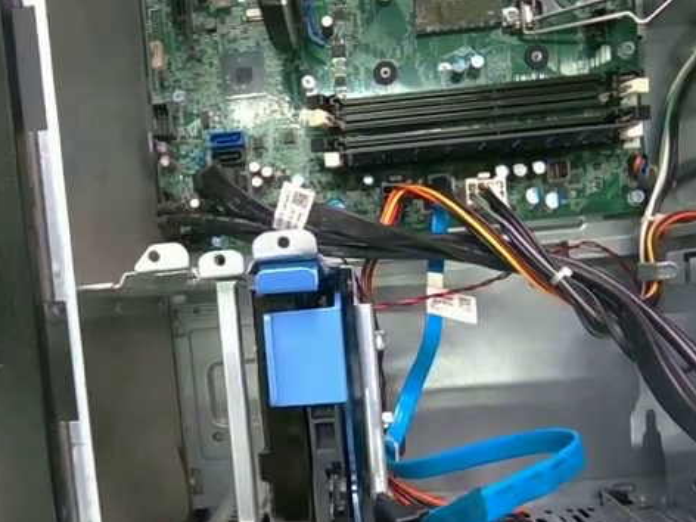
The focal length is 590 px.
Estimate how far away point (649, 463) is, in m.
0.314
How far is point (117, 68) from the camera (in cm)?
25.4
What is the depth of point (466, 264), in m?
0.258
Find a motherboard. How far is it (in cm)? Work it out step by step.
Pixel: (341, 80)
Edges: (149, 91), (646, 91)
Apparent size = 646 - 149 = 497 px
Real size: about 24.4 cm
Distance = focal length * real size / apparent size = 590 * 24.4 / 497 = 29.0 cm
